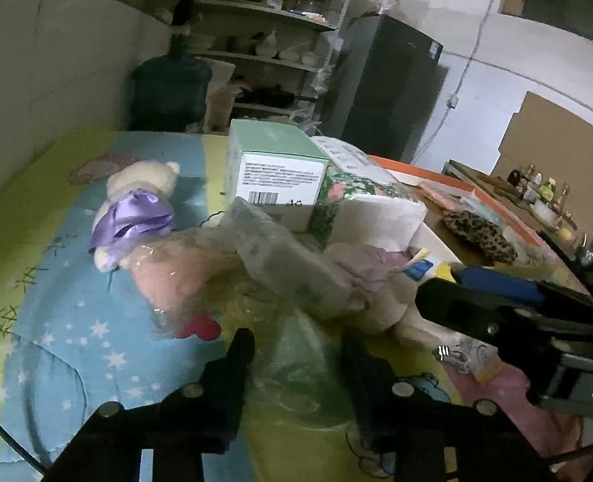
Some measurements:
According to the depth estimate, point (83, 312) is 123 mm from the camera.
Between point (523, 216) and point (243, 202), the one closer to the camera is point (243, 202).
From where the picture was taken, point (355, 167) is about 223 mm away.
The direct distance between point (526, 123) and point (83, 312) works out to 1968 mm.
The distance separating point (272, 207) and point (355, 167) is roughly 75 mm.
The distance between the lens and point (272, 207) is 209 mm.
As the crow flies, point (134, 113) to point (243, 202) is 866 mm.
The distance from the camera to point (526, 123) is 1181 mm.
